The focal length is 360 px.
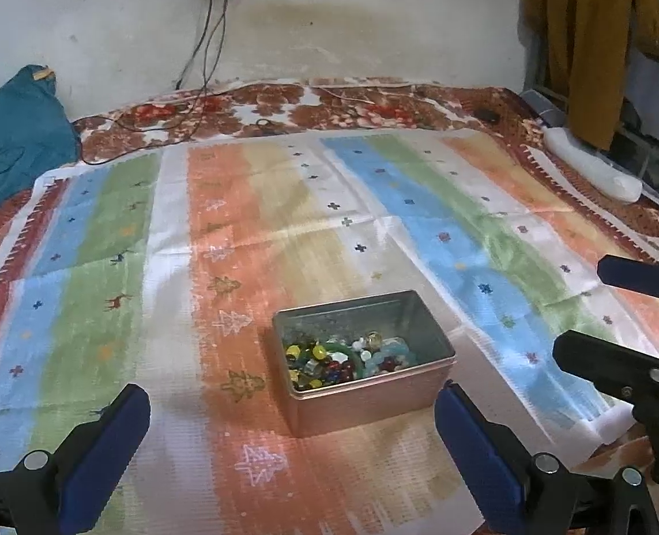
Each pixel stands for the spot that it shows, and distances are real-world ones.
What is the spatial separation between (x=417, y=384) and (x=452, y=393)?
18.6 cm

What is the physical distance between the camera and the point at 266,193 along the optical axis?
0.594 m

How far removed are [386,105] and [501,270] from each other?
2.381ft

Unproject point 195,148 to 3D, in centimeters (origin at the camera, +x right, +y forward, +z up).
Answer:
(-30.1, 74.3, 27.9)

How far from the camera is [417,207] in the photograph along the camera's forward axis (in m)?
0.594

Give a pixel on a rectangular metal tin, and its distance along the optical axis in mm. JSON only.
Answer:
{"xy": [430, 333], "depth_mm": 312}

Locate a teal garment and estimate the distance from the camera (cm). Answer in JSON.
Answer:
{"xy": [8, 140], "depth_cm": 61.6}

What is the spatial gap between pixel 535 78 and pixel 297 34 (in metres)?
1.009

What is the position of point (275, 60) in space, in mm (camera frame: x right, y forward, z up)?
(-153, 987, 667)

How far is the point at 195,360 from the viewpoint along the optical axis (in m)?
0.321

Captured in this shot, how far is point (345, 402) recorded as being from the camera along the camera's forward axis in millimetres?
258

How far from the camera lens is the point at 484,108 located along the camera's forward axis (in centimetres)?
107.6

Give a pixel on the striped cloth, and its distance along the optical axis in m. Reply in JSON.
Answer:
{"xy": [83, 285], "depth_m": 0.390}

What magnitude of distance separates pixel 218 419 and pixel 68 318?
0.812 feet

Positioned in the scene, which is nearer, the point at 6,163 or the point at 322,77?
the point at 6,163

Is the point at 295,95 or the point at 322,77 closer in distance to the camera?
the point at 295,95

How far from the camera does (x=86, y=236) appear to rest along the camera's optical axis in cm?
47.8

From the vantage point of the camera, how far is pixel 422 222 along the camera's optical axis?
0.554 metres

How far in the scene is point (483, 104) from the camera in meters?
1.085

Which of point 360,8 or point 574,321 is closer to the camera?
point 574,321
